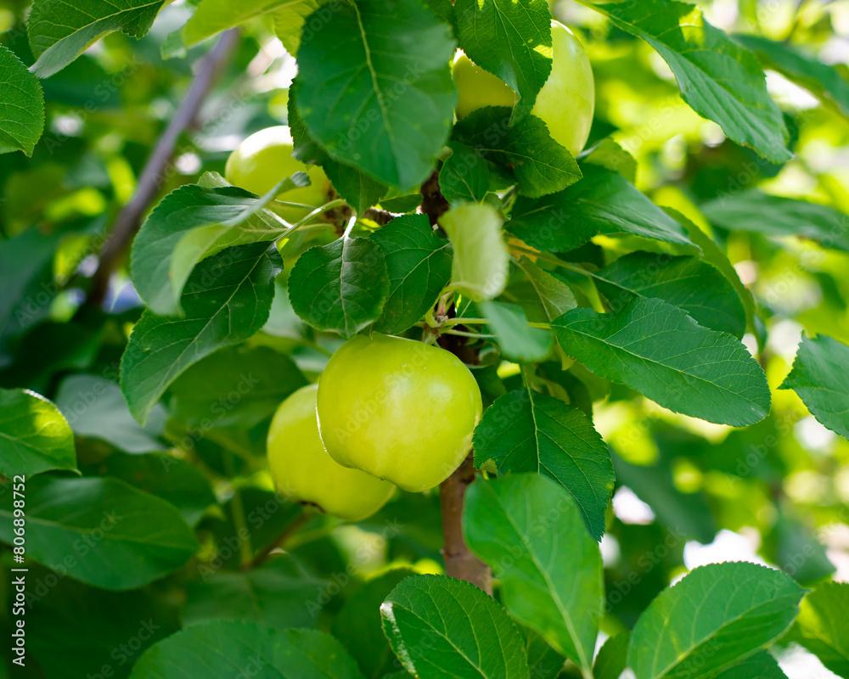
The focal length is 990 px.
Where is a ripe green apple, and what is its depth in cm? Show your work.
Location: (398, 410)
Opposite edges: (322, 374), (469, 442)
Apparent size = √((469 - 322)² + (442 - 374)²) = 162 px
Physical size ≈ 6.8 cm
Distance = focal length · physical size / apparent size = 990 · 6.8 / 162 = 41.6 cm
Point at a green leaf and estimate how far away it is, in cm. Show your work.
Location: (669, 360)
Opposite edges: (557, 319), (769, 401)
Apparent size = √((769 - 557)² + (401 - 319)²) = 227 px
Physical size ≈ 9.3 cm
Distance = focal length · physical size / apparent size = 990 · 9.3 / 227 = 40.6 cm
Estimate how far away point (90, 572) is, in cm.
51.0
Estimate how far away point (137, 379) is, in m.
0.40
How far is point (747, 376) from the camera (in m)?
0.40
